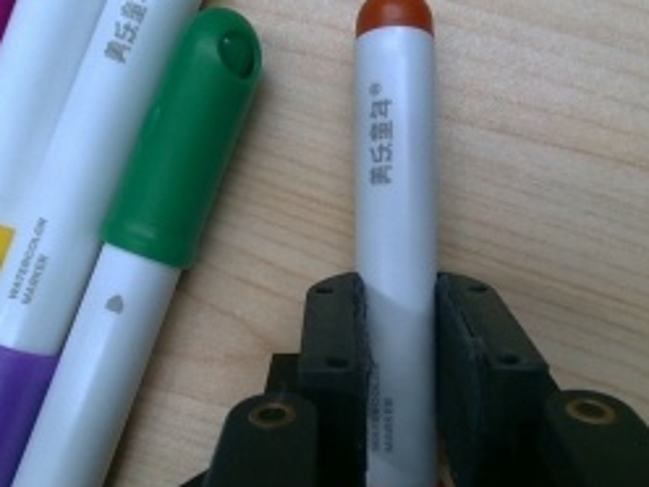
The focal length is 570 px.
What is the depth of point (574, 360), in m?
0.112
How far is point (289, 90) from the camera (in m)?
0.115
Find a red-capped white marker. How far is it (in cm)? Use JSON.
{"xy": [396, 163], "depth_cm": 8.6}
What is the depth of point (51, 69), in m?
0.102
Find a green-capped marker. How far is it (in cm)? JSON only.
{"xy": [176, 137], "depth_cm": 10.0}
